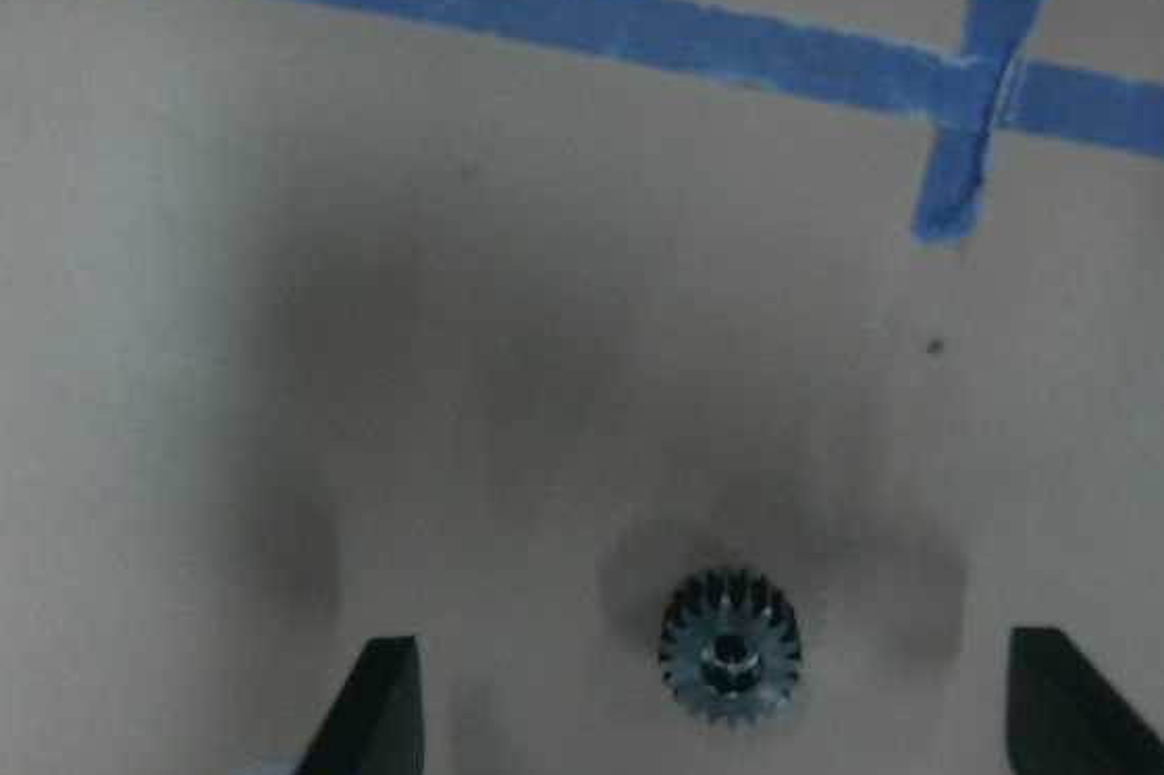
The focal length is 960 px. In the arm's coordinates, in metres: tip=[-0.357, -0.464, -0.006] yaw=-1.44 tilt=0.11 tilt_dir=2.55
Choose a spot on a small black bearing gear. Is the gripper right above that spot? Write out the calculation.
Small black bearing gear: at (732, 651)
Spot straight below the gripper: (707, 651)
Offset right in the picture ≈ 0.004 m
Offset up in the picture ≈ 0.006 m
Picture right, in the arm's axes = (cos(yaw), sin(yaw)) = (cos(-1.44), sin(-1.44)) = (0.130, -0.991)
Picture up, in the arm's axes = (-sin(yaw), cos(yaw)) = (0.991, 0.130)
Move = offset right · picture right + offset up · picture up = 0.004 · (0.130, -0.991) + 0.006 · (0.991, 0.130) = (0.006, -0.003) m
Target = tip + move = (-0.357, -0.464) + (0.006, -0.003) = (-0.351, -0.467) m
Distance to move = √(0.006² + (-0.003)²) = 0.007 m
Lined up (within 0.02 m)? 0.007 < 0.02, so yes
